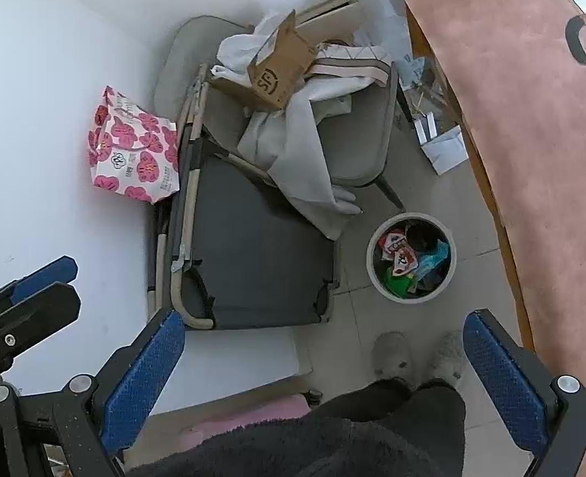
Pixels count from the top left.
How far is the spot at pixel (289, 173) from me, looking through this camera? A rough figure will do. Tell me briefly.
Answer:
It's about 34 in away.
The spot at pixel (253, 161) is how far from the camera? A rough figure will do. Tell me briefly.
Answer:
Depth: 35 in.
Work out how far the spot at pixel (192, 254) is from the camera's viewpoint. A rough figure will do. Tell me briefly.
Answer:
About 27 in from the camera.
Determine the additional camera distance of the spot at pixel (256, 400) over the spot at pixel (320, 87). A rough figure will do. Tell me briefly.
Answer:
Approximately 16 in.
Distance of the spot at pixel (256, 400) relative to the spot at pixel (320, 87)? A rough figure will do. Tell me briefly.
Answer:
Somewhere around 41 in.
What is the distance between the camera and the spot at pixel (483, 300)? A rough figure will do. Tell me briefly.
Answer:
Approximately 39 in.
